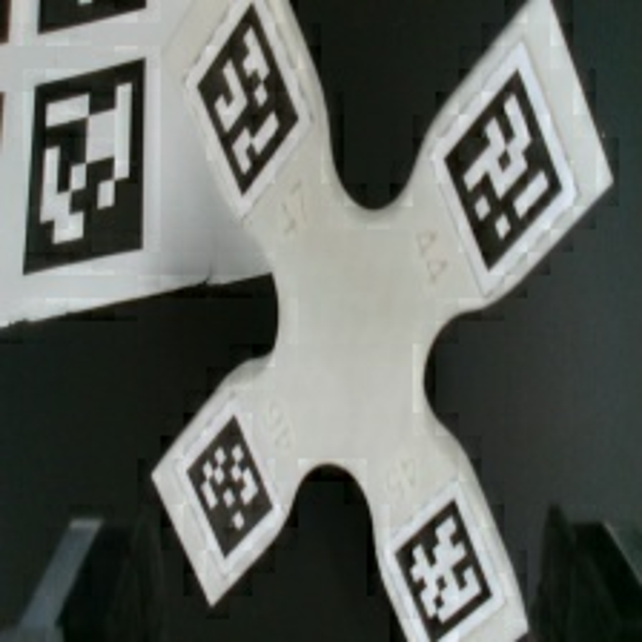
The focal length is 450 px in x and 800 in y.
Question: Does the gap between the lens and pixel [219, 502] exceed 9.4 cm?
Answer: yes

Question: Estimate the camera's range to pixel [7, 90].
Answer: 18.8 cm

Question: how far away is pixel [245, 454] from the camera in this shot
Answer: 13.0 cm

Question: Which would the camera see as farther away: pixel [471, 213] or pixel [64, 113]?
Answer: pixel [64, 113]

